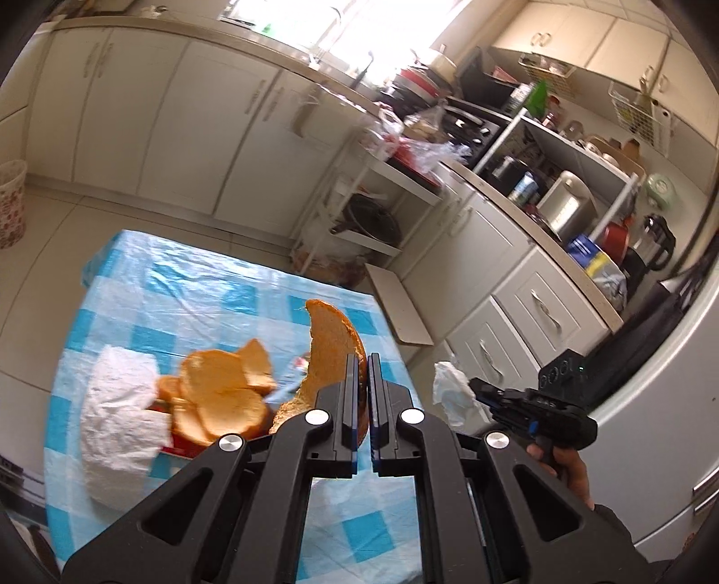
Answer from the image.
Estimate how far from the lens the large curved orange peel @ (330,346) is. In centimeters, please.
Roughly 13.8 cm

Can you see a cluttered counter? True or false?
True

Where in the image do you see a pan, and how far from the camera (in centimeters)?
(369,220), 109.5 cm

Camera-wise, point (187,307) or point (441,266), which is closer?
Point (187,307)

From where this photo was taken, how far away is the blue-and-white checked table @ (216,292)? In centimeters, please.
Roughly 35.2 cm

